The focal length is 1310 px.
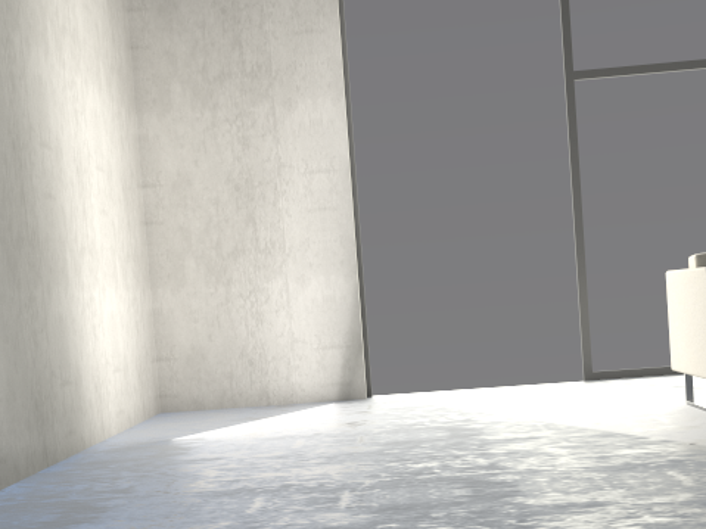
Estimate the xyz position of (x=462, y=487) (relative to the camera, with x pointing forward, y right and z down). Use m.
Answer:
(3.78, 0.32, 0.65)

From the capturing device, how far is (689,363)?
5.46 m

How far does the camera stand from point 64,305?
554 cm

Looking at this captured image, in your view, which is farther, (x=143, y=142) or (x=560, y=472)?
(x=143, y=142)

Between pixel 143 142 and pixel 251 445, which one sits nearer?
pixel 251 445

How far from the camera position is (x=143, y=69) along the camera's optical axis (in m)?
7.54

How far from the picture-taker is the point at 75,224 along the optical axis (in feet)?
19.3

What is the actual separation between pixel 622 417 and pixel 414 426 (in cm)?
88

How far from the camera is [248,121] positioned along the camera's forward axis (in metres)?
7.51

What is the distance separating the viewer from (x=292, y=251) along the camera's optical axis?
24.5 feet

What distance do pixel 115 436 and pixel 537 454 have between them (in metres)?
2.50

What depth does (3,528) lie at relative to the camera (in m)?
3.59

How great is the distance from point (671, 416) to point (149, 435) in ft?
7.87

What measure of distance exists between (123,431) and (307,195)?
5.98 feet

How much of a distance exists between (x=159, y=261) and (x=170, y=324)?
369 millimetres

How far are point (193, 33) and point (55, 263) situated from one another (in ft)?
8.11

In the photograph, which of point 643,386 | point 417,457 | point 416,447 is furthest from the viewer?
point 643,386

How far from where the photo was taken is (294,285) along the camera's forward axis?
748 cm

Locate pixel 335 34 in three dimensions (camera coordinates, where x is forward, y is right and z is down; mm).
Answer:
(7503, -105, -1285)

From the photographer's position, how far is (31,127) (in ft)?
17.3

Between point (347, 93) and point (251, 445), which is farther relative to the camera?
point (347, 93)

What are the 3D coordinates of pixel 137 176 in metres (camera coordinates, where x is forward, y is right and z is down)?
(7.44, -1.22, -0.50)

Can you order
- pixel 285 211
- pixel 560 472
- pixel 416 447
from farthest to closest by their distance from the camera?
pixel 285 211
pixel 416 447
pixel 560 472
